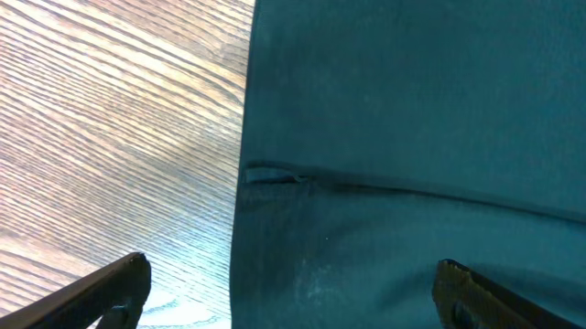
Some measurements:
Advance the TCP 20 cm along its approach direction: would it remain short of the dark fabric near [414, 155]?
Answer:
nope
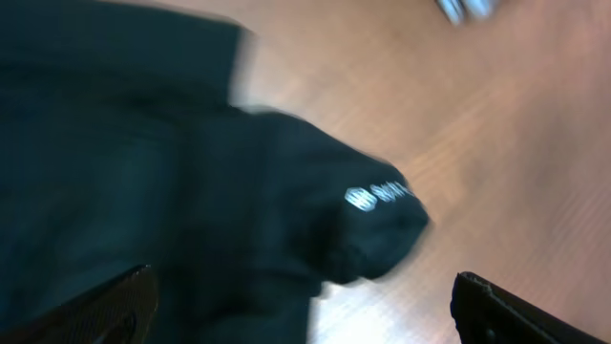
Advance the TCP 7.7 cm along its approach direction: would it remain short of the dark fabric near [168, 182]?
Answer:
yep
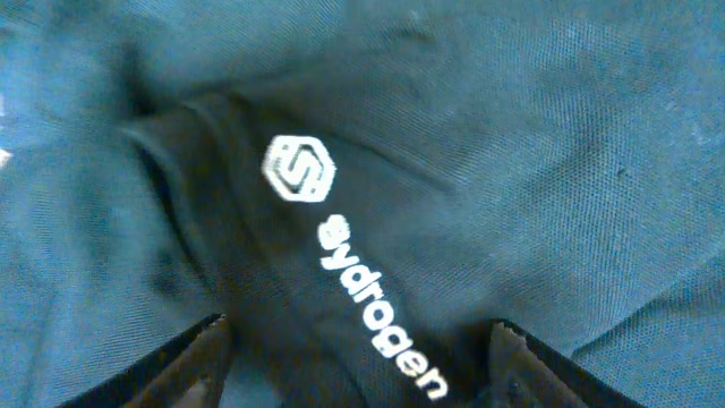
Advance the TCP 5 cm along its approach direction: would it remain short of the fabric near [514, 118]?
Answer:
nope
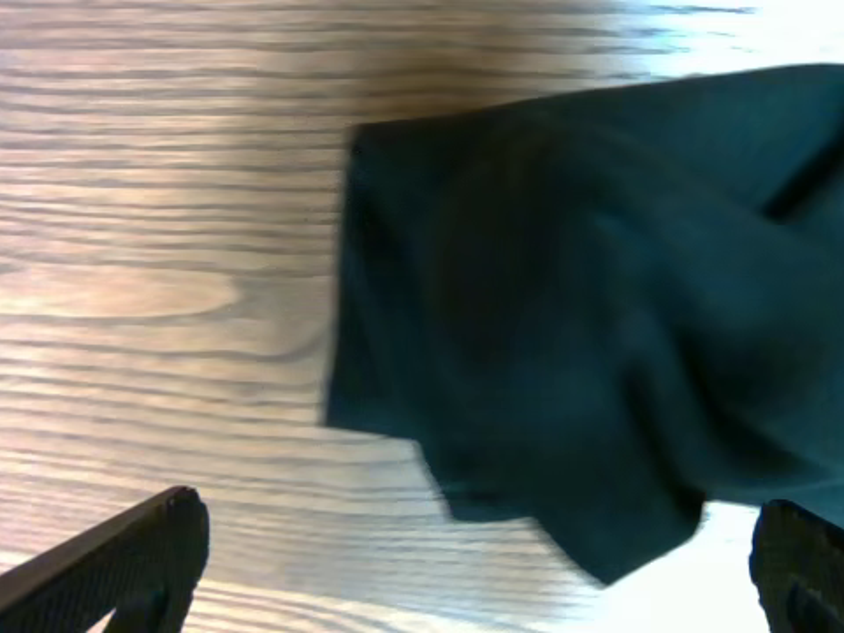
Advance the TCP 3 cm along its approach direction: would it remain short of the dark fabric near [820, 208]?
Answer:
yep
